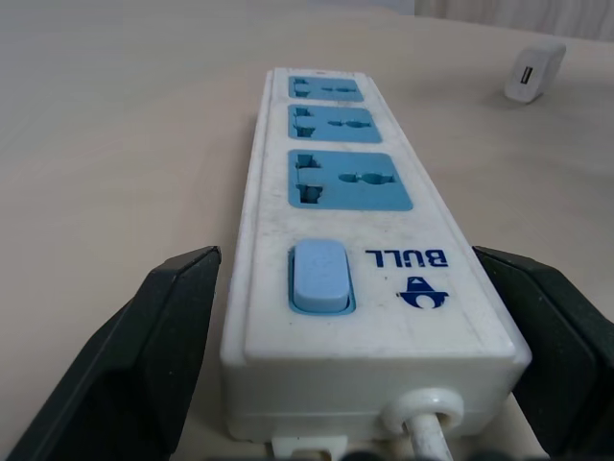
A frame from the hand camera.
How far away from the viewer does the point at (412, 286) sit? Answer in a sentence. The camera's distance to the point at (412, 286) comes out to 79 millimeters.
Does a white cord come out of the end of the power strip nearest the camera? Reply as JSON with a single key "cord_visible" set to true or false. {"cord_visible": true}
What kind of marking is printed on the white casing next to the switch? There is a dark blue brand name with a matching dark blue logo, both upside down in this view.
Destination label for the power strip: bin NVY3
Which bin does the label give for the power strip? Bin NVY3
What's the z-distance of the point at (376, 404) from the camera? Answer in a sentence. The point at (376, 404) sits 74 millimeters from the camera.
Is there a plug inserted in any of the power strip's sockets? No, none are plugged in.
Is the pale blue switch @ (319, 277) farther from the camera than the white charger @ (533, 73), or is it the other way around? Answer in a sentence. As for the pale blue switch @ (319, 277) and the white charger @ (533, 73), the farther away is the white charger.
